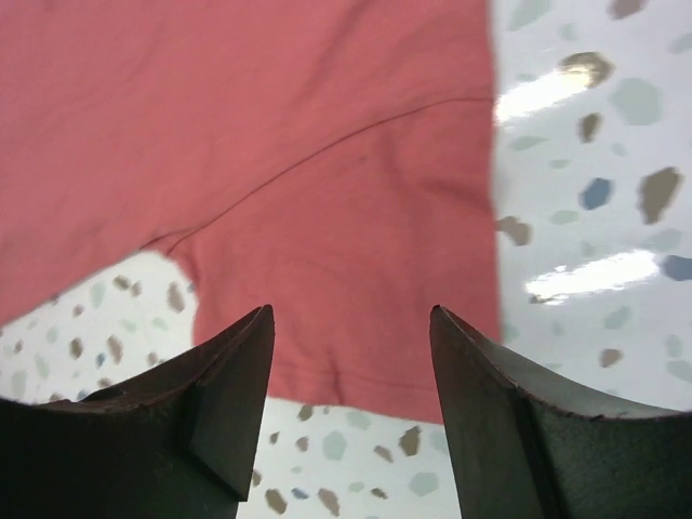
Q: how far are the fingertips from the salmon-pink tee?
13.2 cm

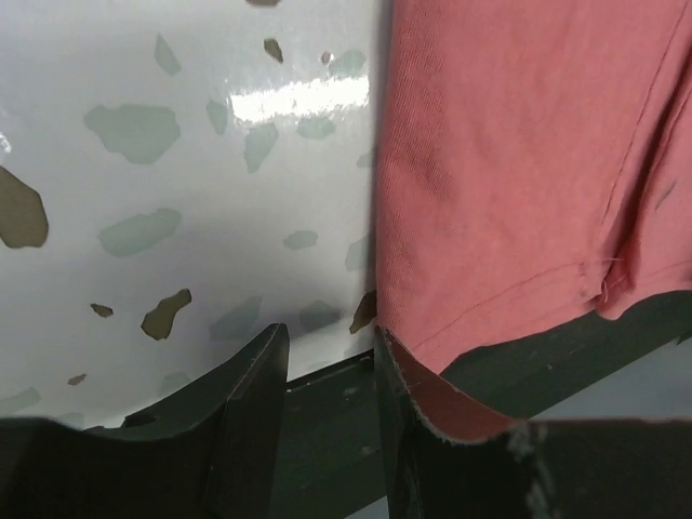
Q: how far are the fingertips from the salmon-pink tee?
10.4 cm

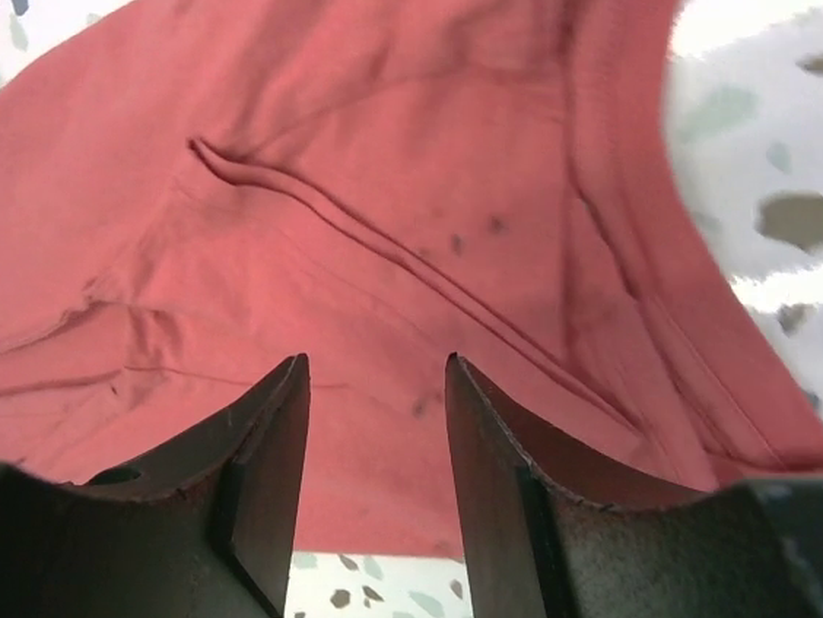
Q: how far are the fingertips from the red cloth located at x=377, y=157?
9.2 cm

